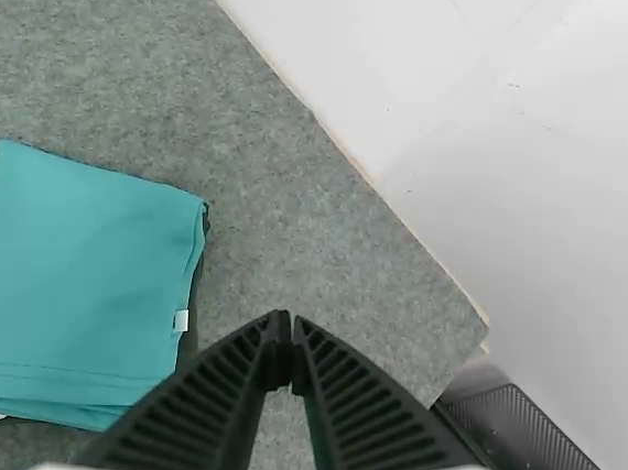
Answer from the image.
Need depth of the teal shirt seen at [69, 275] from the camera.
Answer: Roughly 12.2 inches.
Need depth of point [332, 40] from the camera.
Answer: Roughly 29.1 inches.
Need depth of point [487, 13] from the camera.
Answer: Roughly 24.5 inches.
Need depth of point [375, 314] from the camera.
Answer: Roughly 18.2 inches.
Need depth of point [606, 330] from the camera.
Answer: Roughly 29.8 inches.
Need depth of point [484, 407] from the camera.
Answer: Roughly 41.1 inches.
